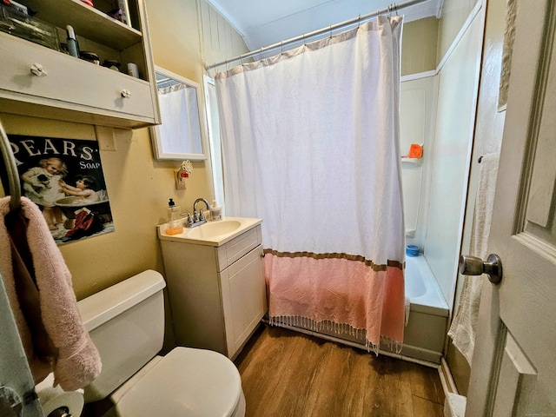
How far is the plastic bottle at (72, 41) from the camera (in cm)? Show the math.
Opposite edges: (70, 25), (73, 56)
True span ≈ 11.6 cm
Apparent span = √((73 − 70)² + (56 − 25)²) = 31 px
Focal length ≈ 220 px
Distance = focal length × true span / apparent span = 220 × 11.6 / 31 = 82.3 cm
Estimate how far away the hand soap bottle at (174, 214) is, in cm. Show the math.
Opposite edges: (172, 198), (168, 235)
True span ≈ 23.1 cm
Apparent span = √((172 − 168)² + (235 − 198)²) = 37 px
Distance = focal length × true span / apparent span = 220 × 23.1 / 37 = 137.4 cm
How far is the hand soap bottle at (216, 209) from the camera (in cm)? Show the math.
Opposite edges: (214, 199), (216, 220)
True span ≈ 15.2 cm
Apparent span = √((216 − 214)² + (220 − 199)²) = 21 px
Distance = focal length × true span / apparent span = 220 × 15.2 / 21 = 159.2 cm
